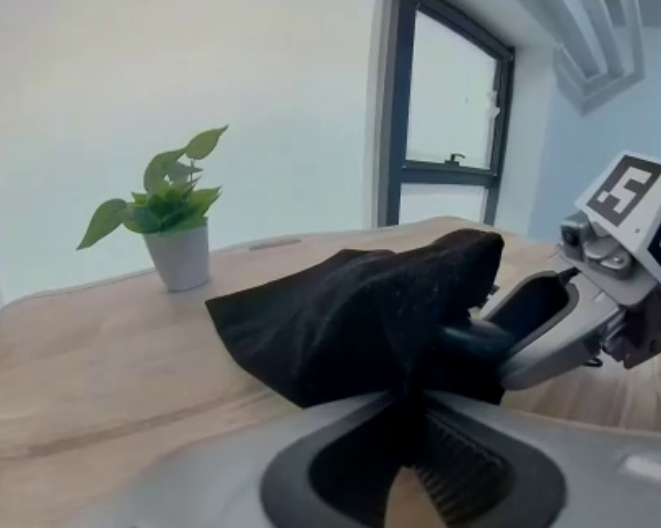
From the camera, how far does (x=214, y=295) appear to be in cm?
37.3

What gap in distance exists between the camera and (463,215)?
1.323 m

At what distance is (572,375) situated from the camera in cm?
15.8

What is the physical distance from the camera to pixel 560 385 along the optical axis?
0.504ft

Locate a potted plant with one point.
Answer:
[170, 217]

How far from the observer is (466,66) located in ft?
3.116

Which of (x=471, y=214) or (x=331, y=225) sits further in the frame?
(x=471, y=214)

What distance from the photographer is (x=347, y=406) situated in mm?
90

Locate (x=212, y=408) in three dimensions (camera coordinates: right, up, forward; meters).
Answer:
(-0.106, -0.119, 0.192)

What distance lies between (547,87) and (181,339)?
5.981 ft

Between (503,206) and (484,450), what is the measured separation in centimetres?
168.2

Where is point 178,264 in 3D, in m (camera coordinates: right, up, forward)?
(-0.233, 0.000, 0.367)

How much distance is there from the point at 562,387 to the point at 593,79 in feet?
8.323

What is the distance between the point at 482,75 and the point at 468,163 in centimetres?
53.8

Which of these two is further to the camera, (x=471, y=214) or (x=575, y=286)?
(x=471, y=214)

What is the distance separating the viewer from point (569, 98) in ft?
3.249

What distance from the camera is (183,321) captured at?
31.2cm
